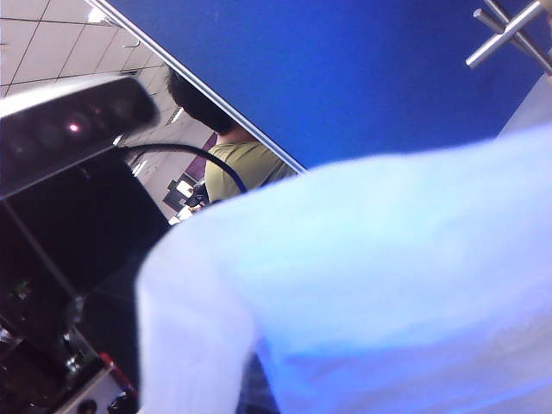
- Distance of point (53, 212) from the lens? Give it in cm. Number only.
= 14.7
- Need to know the nearer one: point (409, 90) or point (35, 123).
= point (35, 123)
- Please give distance of point (126, 141) from point (409, 90). Give it in cm. Number only.
= 31.3
- From the camera's point of view, is point (42, 223) more than 8.3 cm away? Yes or no?
= Yes
- Compared to point (48, 373), how much farther from the lens is point (478, 134)? Give it in cm. Number only.
= 17.7
- camera to point (126, 141) distance pls
Give it in cm. Number only.
= 16.1
